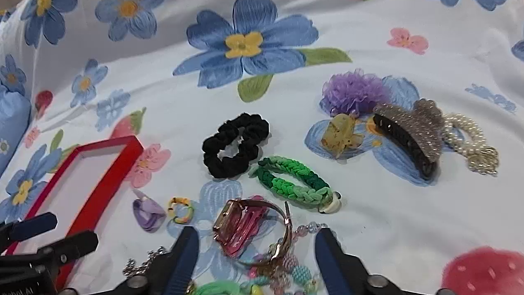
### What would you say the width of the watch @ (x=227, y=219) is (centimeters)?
7 centimeters

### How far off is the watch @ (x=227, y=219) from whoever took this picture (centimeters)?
22 centimeters

